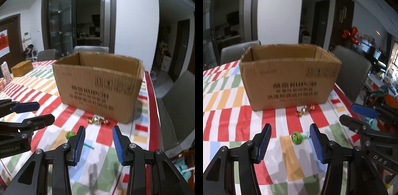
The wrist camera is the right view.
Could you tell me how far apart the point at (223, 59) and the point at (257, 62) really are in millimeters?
701 mm.
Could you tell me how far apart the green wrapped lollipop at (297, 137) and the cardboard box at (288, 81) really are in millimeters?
122 mm.
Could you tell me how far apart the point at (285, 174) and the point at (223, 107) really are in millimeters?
280 mm.
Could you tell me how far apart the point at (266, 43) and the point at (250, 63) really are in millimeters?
1261 mm.
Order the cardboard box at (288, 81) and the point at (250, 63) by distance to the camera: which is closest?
The point at (250, 63).
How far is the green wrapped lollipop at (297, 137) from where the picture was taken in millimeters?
186 mm.
